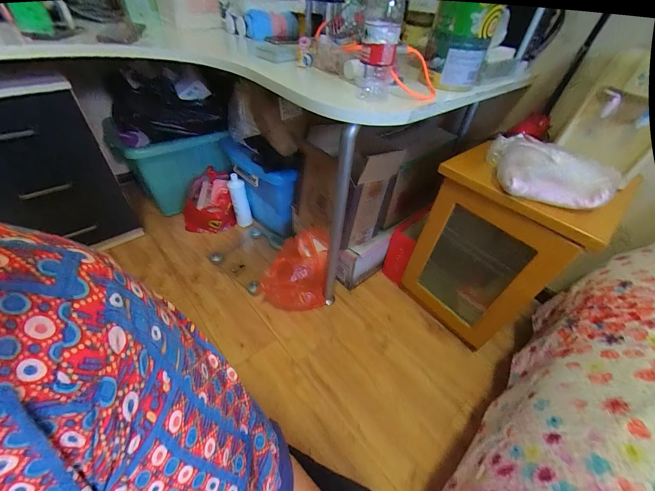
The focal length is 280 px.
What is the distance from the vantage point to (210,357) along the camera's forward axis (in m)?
0.22

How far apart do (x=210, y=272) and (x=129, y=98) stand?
2.691ft

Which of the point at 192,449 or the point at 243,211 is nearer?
the point at 192,449

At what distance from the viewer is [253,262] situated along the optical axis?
3.935 feet

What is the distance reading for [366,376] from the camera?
885 millimetres

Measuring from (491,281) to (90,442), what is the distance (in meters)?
0.90

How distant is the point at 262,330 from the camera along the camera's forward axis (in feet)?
3.20

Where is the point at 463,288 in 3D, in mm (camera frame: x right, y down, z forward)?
(440, 139, 888)

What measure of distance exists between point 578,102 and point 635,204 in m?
0.36

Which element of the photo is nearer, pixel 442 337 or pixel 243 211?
pixel 442 337

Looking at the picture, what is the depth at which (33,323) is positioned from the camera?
4.87 inches

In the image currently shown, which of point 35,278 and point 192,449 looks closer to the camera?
point 35,278

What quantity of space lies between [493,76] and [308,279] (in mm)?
727

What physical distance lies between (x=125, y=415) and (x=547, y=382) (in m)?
0.70

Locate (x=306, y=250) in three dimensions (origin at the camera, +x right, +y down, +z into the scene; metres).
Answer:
(-0.079, 0.019, 1.026)

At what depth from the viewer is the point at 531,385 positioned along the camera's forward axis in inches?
22.69

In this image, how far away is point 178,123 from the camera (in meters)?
1.21

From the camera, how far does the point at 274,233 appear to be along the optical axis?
133.7cm

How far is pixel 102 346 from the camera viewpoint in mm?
140

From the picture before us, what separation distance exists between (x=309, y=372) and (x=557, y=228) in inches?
30.21

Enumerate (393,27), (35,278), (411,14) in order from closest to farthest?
(35,278), (393,27), (411,14)

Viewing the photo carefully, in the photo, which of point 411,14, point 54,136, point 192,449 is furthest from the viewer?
point 54,136

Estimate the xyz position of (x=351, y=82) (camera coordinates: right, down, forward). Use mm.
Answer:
(55, -368, 623)
